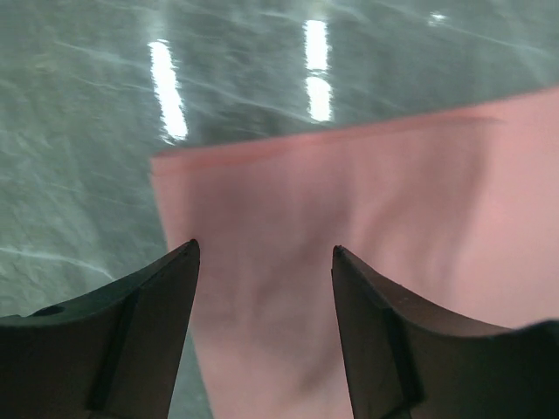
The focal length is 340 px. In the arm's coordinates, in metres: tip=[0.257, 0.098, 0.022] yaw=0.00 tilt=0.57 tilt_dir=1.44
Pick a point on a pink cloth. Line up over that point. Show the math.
Pink cloth: at (443, 198)
Going straight down, the gripper lands at: (263, 239)
Error right in the picture ~ 0.084 m
Error up in the picture ~ 0.021 m
Picture right, in the arm's axes = (cos(yaw), sin(yaw)) = (cos(0.00), sin(0.00)) = (1.000, 0.000)
Picture up, in the arm's axes = (-sin(yaw), cos(yaw)) = (0.000, 1.000)
Move = error right * picture right + error up * picture up = 0.084 * (1.000, 0.000) + 0.021 * (0.000, 1.000) = (0.084, 0.021) m
Target = tip + move = (0.257, 0.098) + (0.084, 0.021) = (0.341, 0.119) m
Distance to move = sqrt(0.084**2 + 0.021**2) = 0.087 m
Lined up to begin with (within 0.02 m)? 0.087 >= 0.02, so no
